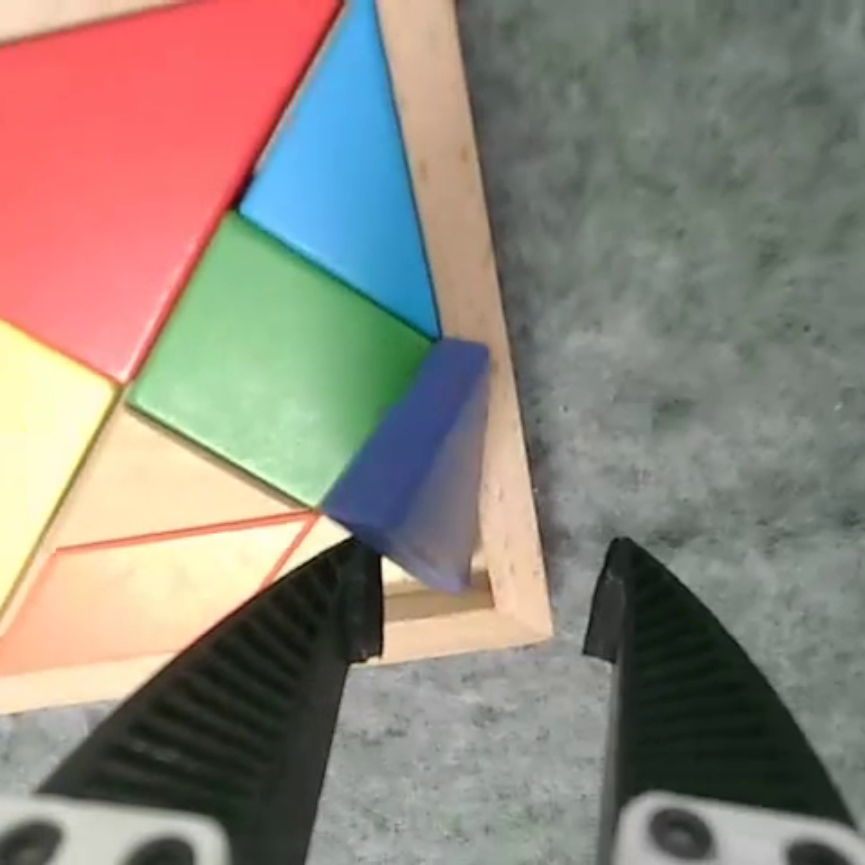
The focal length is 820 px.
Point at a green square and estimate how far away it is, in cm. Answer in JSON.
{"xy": [276, 368], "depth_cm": 13.3}
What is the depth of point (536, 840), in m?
0.19
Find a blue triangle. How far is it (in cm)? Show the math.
Pixel: (332, 193)
Endpoints: (241, 200), (406, 166)
Apparent size = √((406 − 241)² + (200 − 166)²) = 168 px
Actual size ≈ 2.5 cm
Depth = focal length × actual size ÷ apparent size = 820 × 2.5 ÷ 168 = 12.2 cm
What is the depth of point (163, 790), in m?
0.08
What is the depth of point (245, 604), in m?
0.11
